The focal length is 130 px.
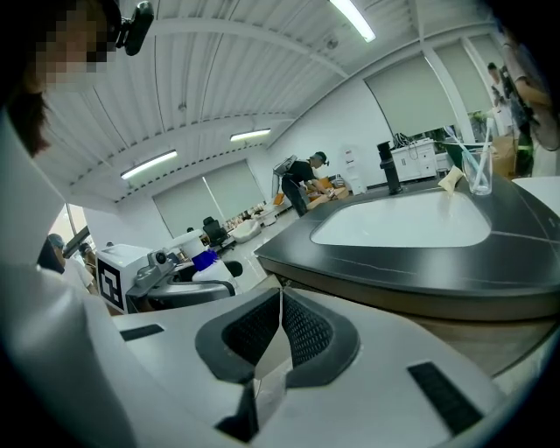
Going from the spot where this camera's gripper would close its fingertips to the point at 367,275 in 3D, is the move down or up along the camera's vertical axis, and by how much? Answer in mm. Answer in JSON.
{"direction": "down", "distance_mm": 26}

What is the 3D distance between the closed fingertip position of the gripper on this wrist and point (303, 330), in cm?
4.3

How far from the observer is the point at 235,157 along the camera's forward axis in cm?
431.6

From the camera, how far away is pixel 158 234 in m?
3.11

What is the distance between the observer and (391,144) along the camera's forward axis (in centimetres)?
221.9

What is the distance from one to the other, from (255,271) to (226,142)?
11.834 ft

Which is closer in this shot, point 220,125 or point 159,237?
point 220,125

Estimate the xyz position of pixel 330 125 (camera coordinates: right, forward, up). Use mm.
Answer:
(1289, 2902, 2582)

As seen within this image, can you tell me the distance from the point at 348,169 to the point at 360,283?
3496mm

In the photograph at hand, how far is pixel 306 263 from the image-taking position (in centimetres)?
27.9

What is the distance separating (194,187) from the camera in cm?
370.2

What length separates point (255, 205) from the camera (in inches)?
192.89

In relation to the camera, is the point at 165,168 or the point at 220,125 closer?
the point at 220,125

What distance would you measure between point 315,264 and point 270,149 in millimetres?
5246

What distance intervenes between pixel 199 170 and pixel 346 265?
477.0 centimetres

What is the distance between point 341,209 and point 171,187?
15.257 ft

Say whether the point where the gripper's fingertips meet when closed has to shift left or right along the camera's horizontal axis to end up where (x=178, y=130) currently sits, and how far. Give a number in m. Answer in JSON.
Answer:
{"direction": "left", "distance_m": 1.913}

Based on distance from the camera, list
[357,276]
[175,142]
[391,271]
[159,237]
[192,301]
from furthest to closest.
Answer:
[159,237]
[175,142]
[357,276]
[391,271]
[192,301]

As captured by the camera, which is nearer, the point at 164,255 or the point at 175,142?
the point at 164,255

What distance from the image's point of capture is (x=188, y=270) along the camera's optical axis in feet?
0.55

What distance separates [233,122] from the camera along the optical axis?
238.1 cm

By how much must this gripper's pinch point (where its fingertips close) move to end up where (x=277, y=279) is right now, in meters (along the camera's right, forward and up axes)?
(-0.006, 0.369, -0.158)

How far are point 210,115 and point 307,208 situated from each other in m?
2.61

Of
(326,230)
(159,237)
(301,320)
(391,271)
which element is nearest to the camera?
(301,320)

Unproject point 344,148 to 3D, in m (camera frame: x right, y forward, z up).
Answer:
(1.642, 2.993, 1.964)

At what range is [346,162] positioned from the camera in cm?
296.8

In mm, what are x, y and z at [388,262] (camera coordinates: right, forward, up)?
(169, 171, -61)
